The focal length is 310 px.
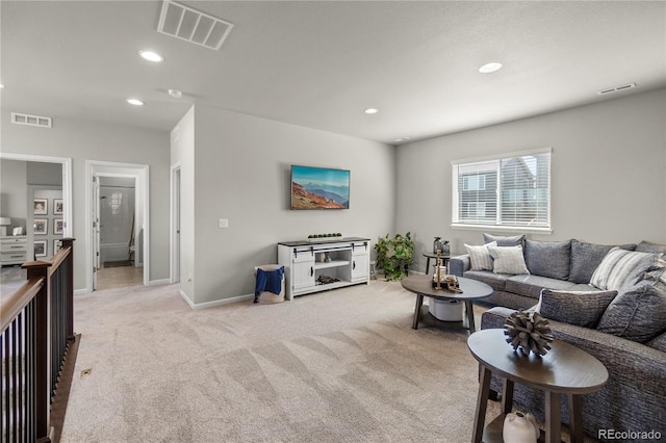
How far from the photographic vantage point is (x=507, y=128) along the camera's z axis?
15.9 ft

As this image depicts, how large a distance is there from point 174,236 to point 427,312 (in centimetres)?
421

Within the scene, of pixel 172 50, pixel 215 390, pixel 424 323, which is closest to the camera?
pixel 215 390

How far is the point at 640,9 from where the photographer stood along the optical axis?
7.03ft

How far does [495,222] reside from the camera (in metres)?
5.05

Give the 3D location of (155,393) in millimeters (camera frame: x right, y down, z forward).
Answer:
(-1265, 1228, 2240)

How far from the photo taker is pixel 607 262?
342 centimetres

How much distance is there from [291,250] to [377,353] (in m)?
2.07

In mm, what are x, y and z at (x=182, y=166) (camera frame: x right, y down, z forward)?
(-2197, -798, 4590)

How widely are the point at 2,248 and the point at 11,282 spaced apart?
5.56ft

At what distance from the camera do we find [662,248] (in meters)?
3.30

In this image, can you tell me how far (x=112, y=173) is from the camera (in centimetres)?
678

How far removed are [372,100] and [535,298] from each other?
3079 mm

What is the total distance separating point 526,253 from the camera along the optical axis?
434cm

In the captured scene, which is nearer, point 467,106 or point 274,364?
point 274,364

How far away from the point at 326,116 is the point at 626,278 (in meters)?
3.90

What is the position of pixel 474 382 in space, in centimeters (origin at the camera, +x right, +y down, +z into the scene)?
(107, 122, 239)

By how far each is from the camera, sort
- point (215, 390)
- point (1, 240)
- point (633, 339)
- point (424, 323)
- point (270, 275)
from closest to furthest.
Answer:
point (633, 339) < point (215, 390) < point (424, 323) < point (270, 275) < point (1, 240)

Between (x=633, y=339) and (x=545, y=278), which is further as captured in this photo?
(x=545, y=278)

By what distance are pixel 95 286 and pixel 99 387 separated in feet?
11.1

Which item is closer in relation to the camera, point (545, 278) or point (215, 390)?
point (215, 390)

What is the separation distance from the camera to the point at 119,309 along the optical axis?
405cm

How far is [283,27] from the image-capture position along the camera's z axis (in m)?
2.35
